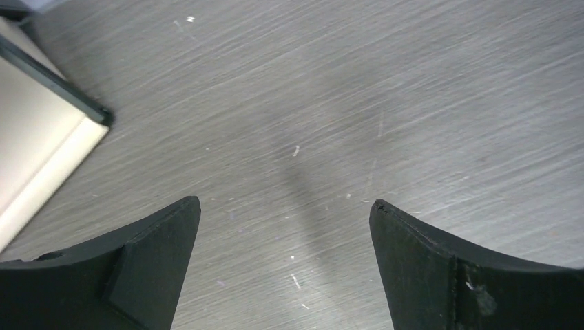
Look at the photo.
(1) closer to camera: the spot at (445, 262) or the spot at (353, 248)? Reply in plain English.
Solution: Between the spot at (353, 248) and the spot at (445, 262), the nearer to the camera turns out to be the spot at (445, 262).
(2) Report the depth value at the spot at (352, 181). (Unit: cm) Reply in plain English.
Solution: The z-distance from the camera to the spot at (352, 181) is 30.8 centimeters.
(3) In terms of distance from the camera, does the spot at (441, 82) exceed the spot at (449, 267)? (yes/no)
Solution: yes
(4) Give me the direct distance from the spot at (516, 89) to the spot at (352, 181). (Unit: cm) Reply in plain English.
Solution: The spot at (352, 181) lies at a distance from the spot at (516, 89) of about 18.3 centimeters.
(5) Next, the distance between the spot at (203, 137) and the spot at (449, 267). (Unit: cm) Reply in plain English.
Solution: The Euclidean distance from the spot at (203, 137) to the spot at (449, 267) measures 30.4 centimeters.
